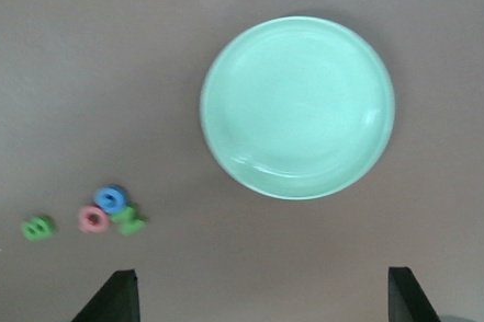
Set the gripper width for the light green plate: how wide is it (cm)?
19.9
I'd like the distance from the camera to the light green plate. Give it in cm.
46.0
